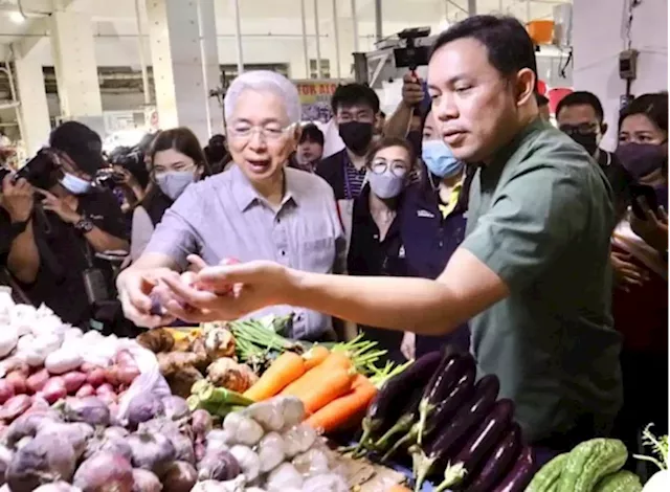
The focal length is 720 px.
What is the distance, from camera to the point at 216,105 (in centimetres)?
705

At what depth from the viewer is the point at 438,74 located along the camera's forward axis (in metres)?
1.48

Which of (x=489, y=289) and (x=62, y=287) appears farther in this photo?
(x=62, y=287)

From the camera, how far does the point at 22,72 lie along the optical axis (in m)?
13.4

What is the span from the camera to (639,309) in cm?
234

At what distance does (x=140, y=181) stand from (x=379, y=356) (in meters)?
2.67

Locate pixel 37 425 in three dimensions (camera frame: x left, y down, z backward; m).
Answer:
(0.48, 0.29, -1.16)

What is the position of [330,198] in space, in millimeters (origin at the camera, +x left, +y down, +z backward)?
(16, -164, -2467)

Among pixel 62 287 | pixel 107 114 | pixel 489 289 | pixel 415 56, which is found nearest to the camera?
pixel 489 289

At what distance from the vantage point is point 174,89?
21.1 ft

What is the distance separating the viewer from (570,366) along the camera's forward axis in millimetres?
1622

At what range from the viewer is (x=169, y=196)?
12.3 feet

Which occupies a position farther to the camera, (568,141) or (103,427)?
(568,141)

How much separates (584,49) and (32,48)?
1081 cm

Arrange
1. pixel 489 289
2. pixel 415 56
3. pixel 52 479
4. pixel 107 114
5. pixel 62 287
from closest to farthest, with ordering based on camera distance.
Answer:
pixel 52 479 < pixel 489 289 < pixel 62 287 < pixel 415 56 < pixel 107 114

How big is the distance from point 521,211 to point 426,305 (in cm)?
26

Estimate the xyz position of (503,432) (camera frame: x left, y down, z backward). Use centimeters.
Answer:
(-32, 35, -135)

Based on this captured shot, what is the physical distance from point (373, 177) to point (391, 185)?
0.09 m

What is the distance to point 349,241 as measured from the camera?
10.4ft

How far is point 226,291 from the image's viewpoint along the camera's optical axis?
50.8 inches

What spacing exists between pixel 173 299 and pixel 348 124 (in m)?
2.60

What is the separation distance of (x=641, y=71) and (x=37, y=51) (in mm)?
11691
